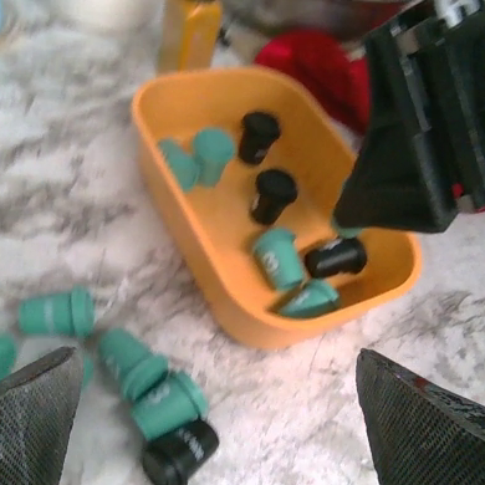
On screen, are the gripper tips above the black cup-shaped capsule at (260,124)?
No
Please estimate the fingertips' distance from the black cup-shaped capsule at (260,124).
32.3 centimetres
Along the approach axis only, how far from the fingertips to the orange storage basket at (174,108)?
31.0 centimetres
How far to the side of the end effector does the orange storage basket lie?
Left by 3.4 centimetres
